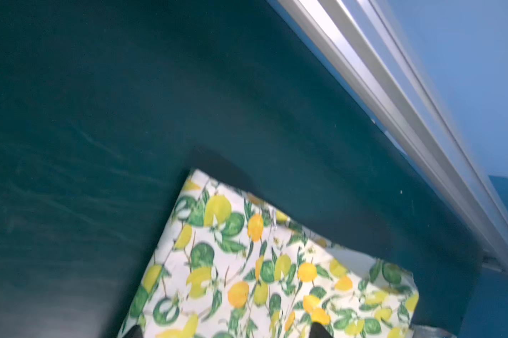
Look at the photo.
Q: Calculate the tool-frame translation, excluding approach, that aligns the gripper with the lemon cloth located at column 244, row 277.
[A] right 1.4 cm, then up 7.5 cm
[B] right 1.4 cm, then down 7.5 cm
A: [B] right 1.4 cm, then down 7.5 cm
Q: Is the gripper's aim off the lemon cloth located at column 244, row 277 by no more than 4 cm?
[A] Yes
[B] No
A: [B] No
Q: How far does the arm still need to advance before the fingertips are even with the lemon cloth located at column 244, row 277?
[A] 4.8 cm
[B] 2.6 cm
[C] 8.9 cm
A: [C] 8.9 cm
